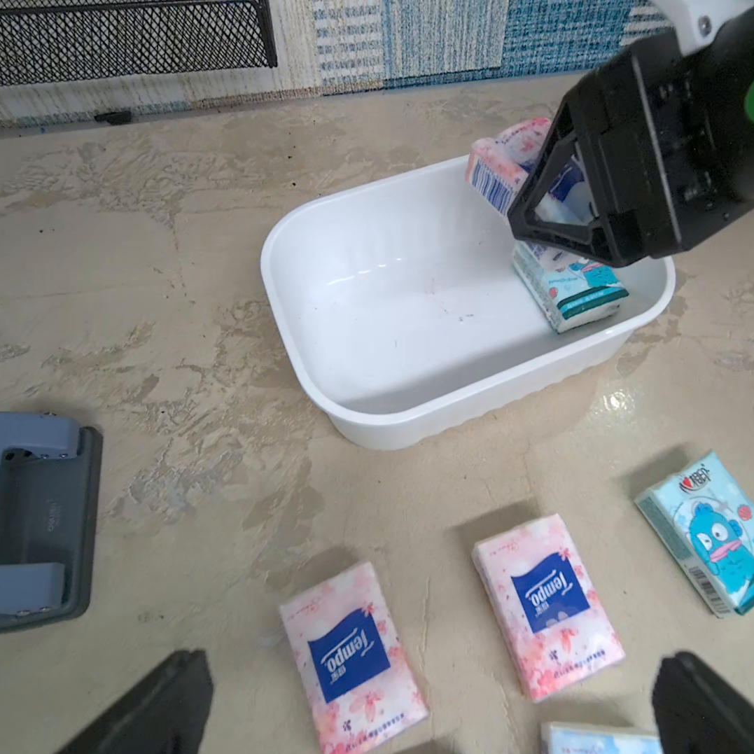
Depth to the pink packet at [367, 701], please. [inches]
8.4 inches

Edge to edge, how wide is the pink packet at [367, 701] in inches?
1.8 inches

Give me the depth of the grey hole punch at [7, 547]. [inches]
10.0 inches

